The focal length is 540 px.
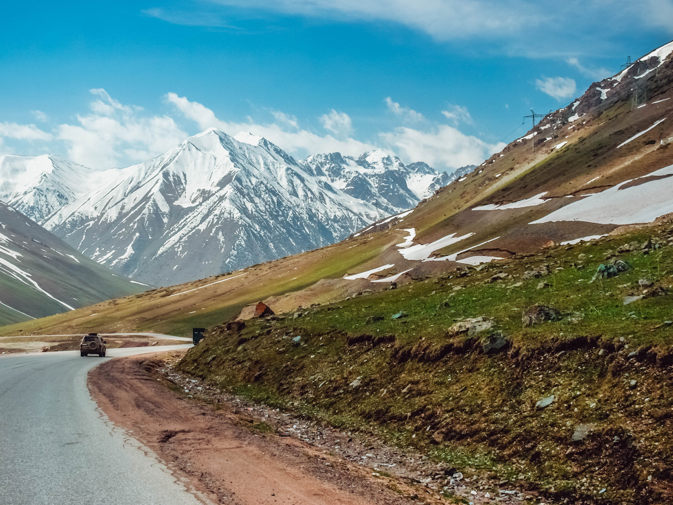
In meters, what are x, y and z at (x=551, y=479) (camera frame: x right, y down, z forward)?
(4.48, 4.73, 11.66)

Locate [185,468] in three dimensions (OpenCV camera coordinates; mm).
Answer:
(-3286, 4689, 11681)

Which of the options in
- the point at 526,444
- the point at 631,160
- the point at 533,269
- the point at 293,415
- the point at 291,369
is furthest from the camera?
the point at 631,160

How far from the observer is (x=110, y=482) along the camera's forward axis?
32.8 ft

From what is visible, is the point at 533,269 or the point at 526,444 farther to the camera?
the point at 533,269

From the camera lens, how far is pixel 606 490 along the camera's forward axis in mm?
10747

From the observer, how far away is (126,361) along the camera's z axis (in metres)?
40.4

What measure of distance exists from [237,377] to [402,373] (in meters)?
11.0

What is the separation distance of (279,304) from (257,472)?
51258 mm

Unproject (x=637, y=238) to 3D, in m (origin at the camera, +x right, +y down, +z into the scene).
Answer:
(16.52, -0.76, 30.79)

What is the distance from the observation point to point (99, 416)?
16.5 metres

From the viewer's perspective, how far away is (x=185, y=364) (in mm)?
35561

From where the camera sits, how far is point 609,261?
2416 cm

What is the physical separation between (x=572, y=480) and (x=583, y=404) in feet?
7.65

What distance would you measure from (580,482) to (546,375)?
4109mm

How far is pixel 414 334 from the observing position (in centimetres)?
2124

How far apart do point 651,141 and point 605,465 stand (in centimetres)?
8273

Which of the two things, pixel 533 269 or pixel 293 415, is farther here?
pixel 533 269

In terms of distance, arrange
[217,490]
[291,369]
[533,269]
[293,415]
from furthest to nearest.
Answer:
[533,269], [291,369], [293,415], [217,490]

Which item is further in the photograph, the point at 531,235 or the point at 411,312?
the point at 531,235

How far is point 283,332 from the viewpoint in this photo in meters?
30.1

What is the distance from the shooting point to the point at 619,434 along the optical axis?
11750 mm

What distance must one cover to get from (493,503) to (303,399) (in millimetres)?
10989
